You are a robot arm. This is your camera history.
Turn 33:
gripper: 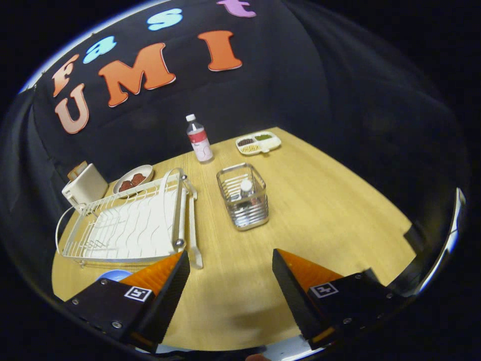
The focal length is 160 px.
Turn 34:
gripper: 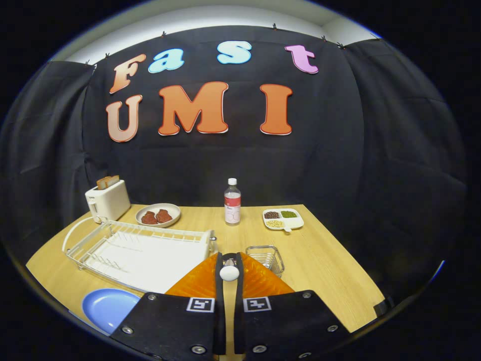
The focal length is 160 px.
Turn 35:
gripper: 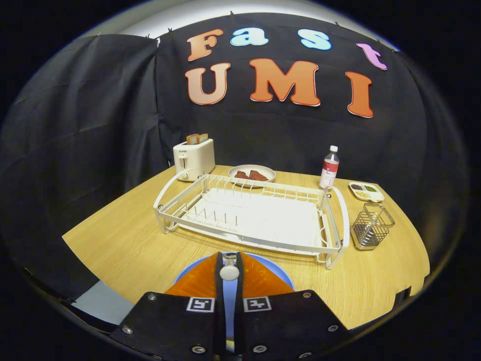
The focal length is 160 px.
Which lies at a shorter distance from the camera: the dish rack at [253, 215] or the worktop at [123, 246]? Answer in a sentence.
The worktop is nearer the lens.
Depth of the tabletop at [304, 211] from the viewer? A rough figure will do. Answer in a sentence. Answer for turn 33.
The camera is 31 cm from the tabletop at [304, 211].
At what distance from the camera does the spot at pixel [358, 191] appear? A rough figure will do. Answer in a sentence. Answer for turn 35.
It's 55 cm away.
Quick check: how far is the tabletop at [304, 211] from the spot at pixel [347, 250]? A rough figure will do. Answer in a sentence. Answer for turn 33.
It's about 13 cm.
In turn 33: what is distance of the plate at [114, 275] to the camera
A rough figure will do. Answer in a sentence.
I'd estimate 21 cm.
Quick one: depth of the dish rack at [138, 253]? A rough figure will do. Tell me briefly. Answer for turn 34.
Looks like 37 cm.
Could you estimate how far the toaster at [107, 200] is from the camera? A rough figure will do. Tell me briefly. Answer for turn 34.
Maybe 48 cm.
